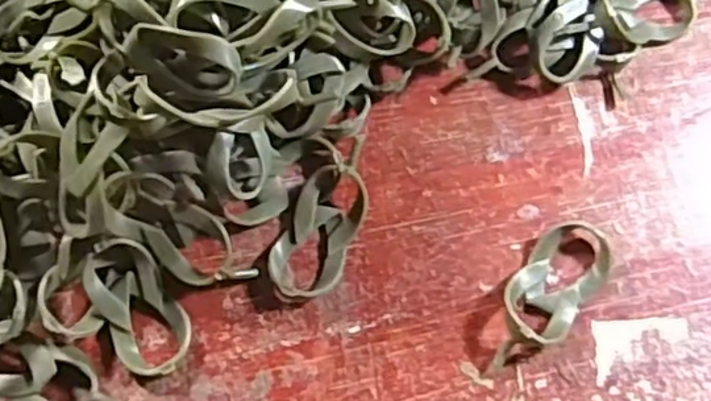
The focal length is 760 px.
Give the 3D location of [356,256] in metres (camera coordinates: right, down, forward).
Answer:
(0.000, 0.017, 0.248)

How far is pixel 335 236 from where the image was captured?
0.246 meters

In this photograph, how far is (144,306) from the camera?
0.238 m

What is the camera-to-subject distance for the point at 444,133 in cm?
26.3

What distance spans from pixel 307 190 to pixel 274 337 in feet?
0.153

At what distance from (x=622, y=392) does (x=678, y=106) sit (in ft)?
0.327

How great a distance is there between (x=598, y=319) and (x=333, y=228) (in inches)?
3.41

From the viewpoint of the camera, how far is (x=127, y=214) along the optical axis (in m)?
0.231

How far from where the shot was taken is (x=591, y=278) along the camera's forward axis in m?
0.246

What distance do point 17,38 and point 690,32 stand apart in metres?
0.238

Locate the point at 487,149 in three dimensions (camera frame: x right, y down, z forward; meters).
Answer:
(0.044, -0.018, 0.261)

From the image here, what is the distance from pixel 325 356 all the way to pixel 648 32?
0.157 m

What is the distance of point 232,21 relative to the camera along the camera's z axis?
0.691 feet

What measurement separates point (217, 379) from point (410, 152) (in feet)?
0.314

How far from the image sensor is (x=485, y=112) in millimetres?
265

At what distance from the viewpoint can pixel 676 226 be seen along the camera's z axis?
0.257m

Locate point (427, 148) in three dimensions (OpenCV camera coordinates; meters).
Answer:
(0.024, -0.018, 0.261)

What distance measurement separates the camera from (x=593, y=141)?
0.264m
